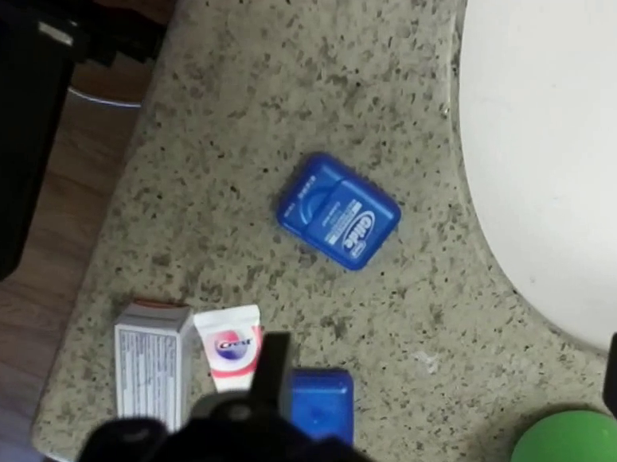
The camera is separated from the toothpaste tube by 32cm.
The camera is separated from the blue box near 320,386 by 32cm.
The camera is separated from the blue case near 337,211 by 28cm.
